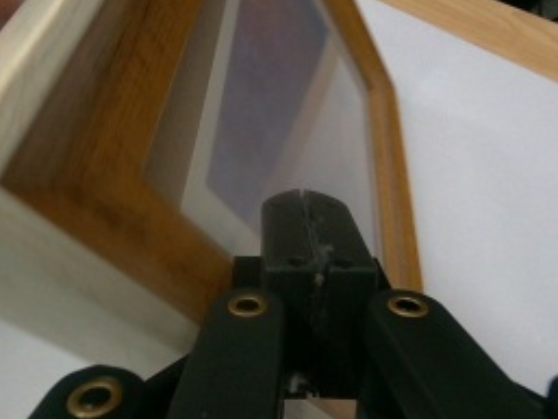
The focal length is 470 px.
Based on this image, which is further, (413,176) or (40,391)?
(413,176)

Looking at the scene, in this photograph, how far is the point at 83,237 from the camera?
0.077m

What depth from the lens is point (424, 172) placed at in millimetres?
291

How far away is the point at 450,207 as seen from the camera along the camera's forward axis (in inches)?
10.74

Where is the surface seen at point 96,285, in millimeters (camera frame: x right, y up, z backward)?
(-31, -13, -78)

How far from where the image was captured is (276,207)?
120 millimetres

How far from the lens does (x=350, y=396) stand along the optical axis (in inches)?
3.35

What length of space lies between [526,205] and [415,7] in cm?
25.2

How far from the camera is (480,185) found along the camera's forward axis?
281 mm

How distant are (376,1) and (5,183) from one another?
422 mm

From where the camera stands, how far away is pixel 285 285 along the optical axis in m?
0.082

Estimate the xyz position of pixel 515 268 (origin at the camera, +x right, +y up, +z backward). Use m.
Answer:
(0.120, -0.030, -0.246)

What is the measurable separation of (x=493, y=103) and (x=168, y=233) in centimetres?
29.5

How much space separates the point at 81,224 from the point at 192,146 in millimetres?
48

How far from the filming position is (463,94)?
334 mm

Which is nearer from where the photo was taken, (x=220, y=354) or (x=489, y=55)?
(x=220, y=354)

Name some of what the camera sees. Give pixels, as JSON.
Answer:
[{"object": "glass", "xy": [283, 113]}]

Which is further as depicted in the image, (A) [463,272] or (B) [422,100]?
(B) [422,100]
